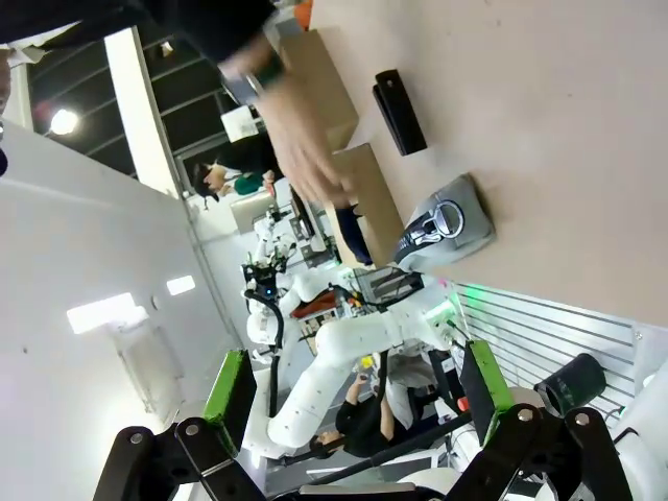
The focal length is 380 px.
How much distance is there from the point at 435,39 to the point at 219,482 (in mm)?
428

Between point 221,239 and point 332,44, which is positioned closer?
point 332,44

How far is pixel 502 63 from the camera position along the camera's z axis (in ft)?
0.916

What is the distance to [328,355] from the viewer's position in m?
0.967

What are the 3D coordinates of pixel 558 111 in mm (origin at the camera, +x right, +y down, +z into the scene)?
(173, -114, 242)

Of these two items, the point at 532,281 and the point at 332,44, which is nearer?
the point at 532,281

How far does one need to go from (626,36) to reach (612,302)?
210 millimetres

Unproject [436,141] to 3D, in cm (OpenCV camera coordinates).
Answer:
(13.3, -15.2, 46.6)

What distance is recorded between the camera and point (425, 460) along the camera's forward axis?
3.320 feet

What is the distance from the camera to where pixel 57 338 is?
5.813 feet

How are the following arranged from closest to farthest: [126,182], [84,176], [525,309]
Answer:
1. [525,309]
2. [84,176]
3. [126,182]

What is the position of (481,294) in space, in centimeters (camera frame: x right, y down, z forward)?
(34.3, 8.4, 83.6)

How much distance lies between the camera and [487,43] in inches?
11.13

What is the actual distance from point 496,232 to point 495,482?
380 millimetres

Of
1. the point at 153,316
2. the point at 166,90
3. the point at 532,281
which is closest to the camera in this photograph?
the point at 532,281

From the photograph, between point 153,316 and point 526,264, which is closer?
point 526,264

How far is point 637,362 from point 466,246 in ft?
0.961

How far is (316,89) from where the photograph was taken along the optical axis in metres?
0.723

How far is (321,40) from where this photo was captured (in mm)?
720

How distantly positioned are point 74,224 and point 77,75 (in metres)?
4.273

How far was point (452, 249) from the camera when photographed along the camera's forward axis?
0.416 metres

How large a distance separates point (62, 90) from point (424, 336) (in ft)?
21.987

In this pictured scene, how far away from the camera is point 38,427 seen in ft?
4.260
